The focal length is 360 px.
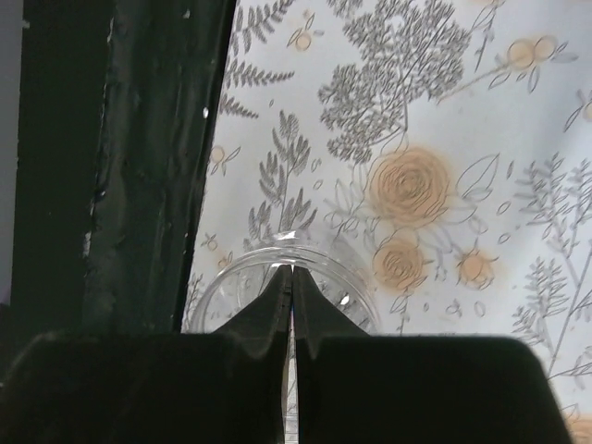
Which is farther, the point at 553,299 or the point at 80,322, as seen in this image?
the point at 80,322

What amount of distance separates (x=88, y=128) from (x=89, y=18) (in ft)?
0.194

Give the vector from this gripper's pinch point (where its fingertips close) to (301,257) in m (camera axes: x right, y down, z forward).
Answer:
(0.004, -0.002, 0.054)

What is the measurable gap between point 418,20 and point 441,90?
1.34 inches

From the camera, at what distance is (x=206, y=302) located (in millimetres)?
217

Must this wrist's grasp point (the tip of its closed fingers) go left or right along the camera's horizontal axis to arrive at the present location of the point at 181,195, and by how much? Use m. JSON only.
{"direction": "left", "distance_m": 0.065}

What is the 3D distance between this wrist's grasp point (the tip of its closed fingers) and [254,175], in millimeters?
71

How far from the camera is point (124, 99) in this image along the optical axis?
204 mm

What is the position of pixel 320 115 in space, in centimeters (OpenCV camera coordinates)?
(1.2, -5.7, 18.7)

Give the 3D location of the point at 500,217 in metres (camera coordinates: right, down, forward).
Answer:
(0.102, -0.004, 0.181)

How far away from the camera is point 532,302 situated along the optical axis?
186mm

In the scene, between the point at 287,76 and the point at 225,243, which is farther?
the point at 225,243

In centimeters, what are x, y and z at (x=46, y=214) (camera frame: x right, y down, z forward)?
(-15.8, -0.8, 22.8)

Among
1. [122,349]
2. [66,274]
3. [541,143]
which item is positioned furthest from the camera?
[66,274]

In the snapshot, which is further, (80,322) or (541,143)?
(80,322)

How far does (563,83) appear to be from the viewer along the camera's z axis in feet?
0.540

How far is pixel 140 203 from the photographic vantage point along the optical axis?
0.709 feet

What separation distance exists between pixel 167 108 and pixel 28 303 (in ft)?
0.551

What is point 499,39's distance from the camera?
166 millimetres

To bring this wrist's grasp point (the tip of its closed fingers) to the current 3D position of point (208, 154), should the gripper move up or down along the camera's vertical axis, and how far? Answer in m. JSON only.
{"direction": "up", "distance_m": 0.059}

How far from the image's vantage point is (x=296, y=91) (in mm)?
186

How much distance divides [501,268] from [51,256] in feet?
0.882

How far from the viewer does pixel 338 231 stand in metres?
0.197

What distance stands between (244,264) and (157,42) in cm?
13.0

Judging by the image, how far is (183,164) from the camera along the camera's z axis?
0.676ft

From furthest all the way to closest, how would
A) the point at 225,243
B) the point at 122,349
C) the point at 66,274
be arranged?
the point at 66,274
the point at 225,243
the point at 122,349

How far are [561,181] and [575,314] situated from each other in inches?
2.70
